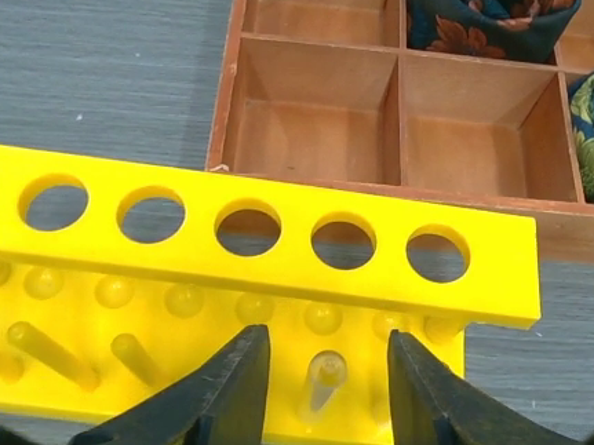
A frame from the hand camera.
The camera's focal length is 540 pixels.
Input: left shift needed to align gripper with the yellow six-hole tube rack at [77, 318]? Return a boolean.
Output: true
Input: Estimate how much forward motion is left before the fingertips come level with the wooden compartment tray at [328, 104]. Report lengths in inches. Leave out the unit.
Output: 7.5
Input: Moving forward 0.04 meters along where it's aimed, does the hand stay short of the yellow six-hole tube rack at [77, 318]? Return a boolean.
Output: true
